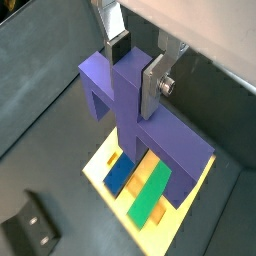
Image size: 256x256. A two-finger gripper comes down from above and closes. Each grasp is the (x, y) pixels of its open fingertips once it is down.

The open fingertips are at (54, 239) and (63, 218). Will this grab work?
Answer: No

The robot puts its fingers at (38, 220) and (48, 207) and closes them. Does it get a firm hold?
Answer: Yes

